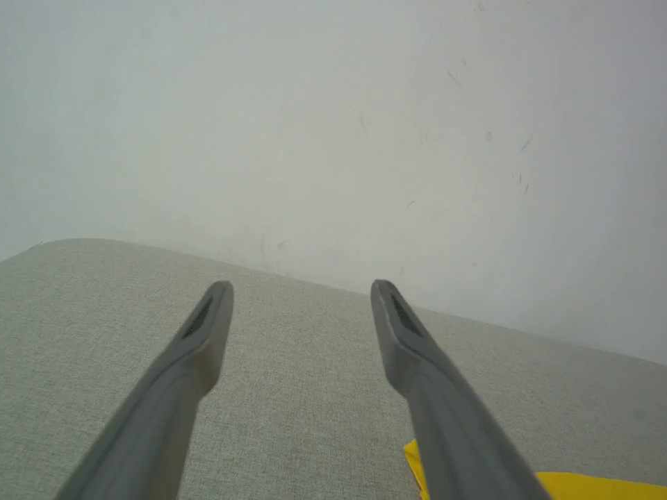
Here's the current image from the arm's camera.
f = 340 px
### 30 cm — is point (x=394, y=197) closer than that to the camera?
Nope

